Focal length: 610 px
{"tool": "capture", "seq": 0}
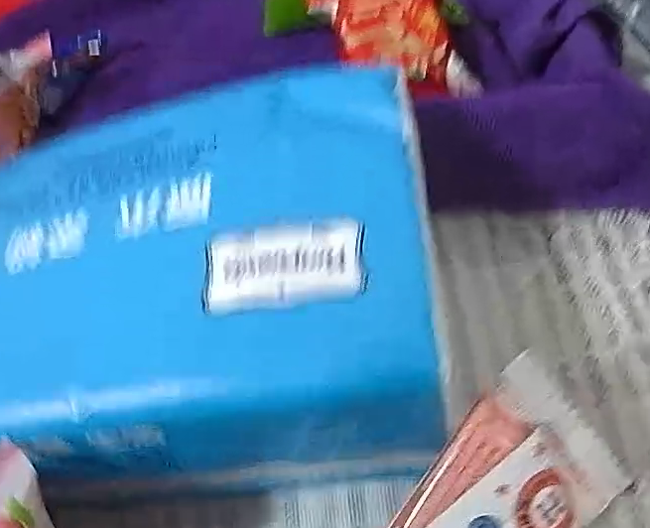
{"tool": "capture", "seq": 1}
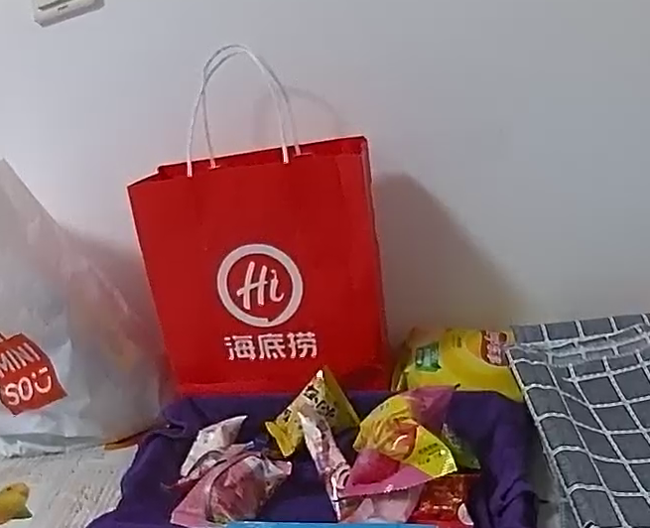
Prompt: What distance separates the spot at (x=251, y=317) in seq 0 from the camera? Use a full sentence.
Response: The scene depth at the spot at (x=251, y=317) in seq 0 is 98 mm.

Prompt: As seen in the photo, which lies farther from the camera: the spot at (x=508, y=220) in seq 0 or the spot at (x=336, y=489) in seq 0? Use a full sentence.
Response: Comparing the spot at (x=508, y=220) in seq 0 with the spot at (x=336, y=489) in seq 0, the object at greater depth is the spot at (x=508, y=220) in seq 0.

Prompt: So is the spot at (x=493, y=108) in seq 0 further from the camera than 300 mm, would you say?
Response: no

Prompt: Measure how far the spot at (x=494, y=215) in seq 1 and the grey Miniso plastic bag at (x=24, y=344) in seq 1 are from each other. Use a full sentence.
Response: A straight line from the spot at (x=494, y=215) in seq 1 to the grey Miniso plastic bag at (x=24, y=344) in seq 1 would be 521 mm long.

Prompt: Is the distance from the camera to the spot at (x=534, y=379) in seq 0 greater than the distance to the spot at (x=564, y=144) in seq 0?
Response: no

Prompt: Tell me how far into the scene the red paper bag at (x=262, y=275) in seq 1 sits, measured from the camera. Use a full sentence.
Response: From where the picture was taken, the red paper bag at (x=262, y=275) in seq 1 is about 584 mm away.

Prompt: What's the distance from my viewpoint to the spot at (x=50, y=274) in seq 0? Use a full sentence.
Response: The spot at (x=50, y=274) in seq 0 is at a depth of 115 mm.

